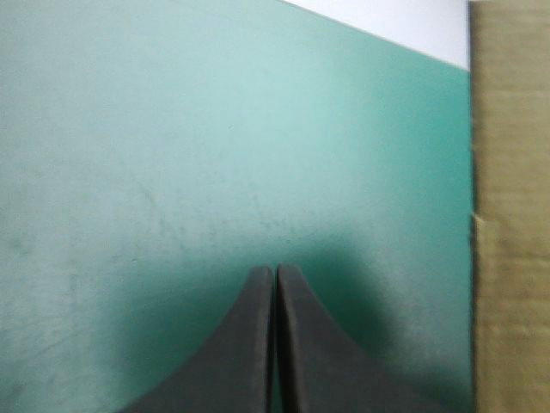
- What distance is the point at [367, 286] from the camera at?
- 0.429m
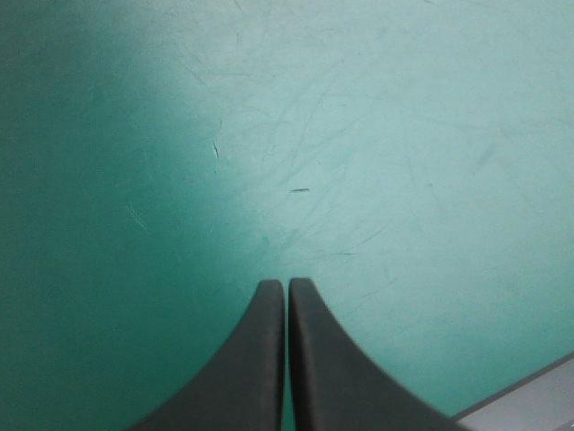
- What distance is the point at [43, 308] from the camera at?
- 0.222m
